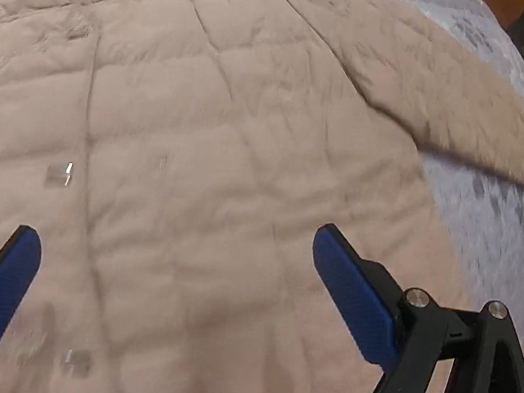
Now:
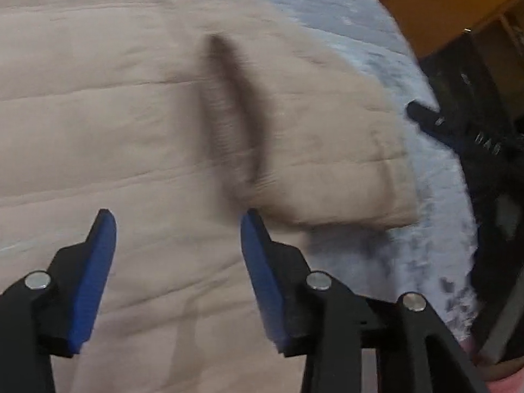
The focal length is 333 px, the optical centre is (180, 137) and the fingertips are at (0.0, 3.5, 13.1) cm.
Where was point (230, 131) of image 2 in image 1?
[351, 75]
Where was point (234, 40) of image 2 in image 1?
[336, 9]
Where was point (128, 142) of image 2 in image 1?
[272, 83]
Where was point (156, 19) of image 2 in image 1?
out of view
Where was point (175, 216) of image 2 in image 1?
[316, 139]
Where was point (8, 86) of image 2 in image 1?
[164, 50]
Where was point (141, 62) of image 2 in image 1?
[269, 27]
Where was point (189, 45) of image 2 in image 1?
[304, 13]
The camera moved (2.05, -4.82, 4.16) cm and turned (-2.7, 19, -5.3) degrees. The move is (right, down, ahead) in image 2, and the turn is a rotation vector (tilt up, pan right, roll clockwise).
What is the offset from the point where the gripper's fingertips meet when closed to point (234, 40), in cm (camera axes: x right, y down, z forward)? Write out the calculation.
Match in image 1: (336, 9)
Lens distortion: too large to triangulate
Depth ≈ 25.3 cm
Right of the camera ≈ 4.2 cm
Down from the camera ≈ -7.7 cm
From the fingertips = (right, down, depth) - fingertips = (4.2, -7.7, 25.3) - (0.0, 3.5, 13.1) = (4.2, -11.2, 12.2) cm
If I closed now, would that point be between the fingertips? no
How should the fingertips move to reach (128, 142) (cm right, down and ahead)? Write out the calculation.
Match in image 1: (272, 83)
Lens distortion: small
Without the rotation = (272, 83) rotated by (2.7, -19, 5.3) degrees = (165, 72)
Disparity in y = 72 - 142 = -70 px
Pixels from centre = 72 - 137 = -65 px
Depth = (focal length · move down - pixels from centre · move ahead) / disparity = (333 · (-4.82) - (-65) · 4.16) / (-70) = (-1605.06 - (-270.4)) / (-70) = -1334.66 / (-70) = 19.1 cm
Right of the camera = (x - centre x) · depth / focal length = (128 - 180) · 19.1 / 333 = -3.0 cm
Down from the camera = (y - centre y) · depth / focal length = (142 - 137) · 19.1 / 333 = 0.3 cm
From the fingertips = (right, down, depth) - fingertips = (-3.0, 0.3, 19.1) - (0.0, 3.5, 13.1) = (-3.0, -3.2, 6.0) cm
If I closed now, would that point be between the fingertips? no
